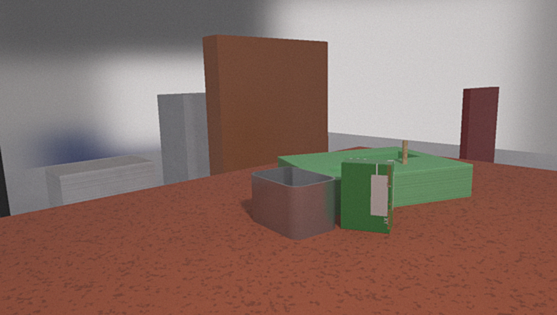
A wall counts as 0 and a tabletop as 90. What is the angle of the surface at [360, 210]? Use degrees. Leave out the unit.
0
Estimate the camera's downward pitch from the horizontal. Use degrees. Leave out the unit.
11
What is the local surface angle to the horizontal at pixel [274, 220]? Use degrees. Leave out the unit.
90
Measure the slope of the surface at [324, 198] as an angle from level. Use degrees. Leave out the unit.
90
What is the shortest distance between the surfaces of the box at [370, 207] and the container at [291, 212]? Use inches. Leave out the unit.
0.2
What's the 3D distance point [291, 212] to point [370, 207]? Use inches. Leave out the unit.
3.2
